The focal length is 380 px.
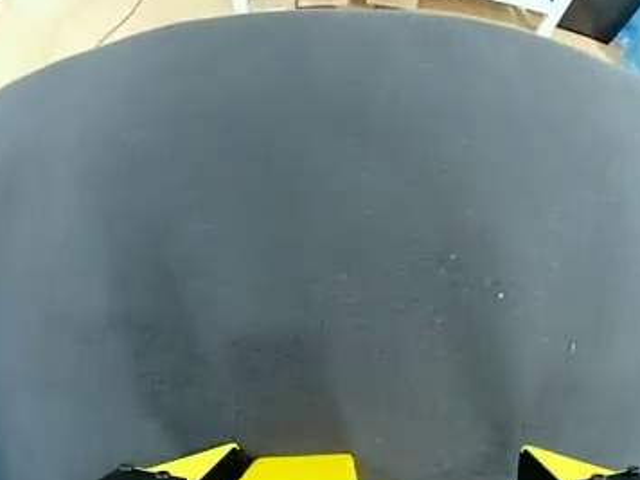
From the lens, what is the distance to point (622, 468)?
8.9 centimetres

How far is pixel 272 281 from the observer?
11.9cm

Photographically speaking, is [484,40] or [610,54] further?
[610,54]

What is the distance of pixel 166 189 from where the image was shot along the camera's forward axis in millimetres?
132

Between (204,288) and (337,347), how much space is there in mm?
47

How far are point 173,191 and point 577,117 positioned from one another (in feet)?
0.56

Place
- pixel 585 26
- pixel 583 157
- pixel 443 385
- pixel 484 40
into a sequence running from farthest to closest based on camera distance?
pixel 585 26 → pixel 484 40 → pixel 583 157 → pixel 443 385

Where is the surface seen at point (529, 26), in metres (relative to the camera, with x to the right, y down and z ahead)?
(0.745, -0.885, 1.142)

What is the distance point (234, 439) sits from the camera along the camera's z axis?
10.3 centimetres

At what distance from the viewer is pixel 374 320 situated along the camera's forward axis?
11.3 cm

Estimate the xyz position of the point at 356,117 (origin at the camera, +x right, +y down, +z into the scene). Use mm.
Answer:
(12, -46, 137)

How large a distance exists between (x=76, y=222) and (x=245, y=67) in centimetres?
9.2

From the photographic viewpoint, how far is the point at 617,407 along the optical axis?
0.10 metres

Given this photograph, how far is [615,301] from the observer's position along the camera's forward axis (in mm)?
110

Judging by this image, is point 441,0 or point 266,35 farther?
point 441,0

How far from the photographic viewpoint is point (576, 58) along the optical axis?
0.495 feet

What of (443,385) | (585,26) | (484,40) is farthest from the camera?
(585,26)

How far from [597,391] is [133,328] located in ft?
0.54

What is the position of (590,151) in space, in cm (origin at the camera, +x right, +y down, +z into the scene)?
(11.4, -4.5, 13.2)

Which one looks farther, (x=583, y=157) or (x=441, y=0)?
(x=441, y=0)

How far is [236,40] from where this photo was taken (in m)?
0.16

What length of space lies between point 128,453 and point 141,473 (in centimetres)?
3.5

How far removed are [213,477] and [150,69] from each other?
168mm
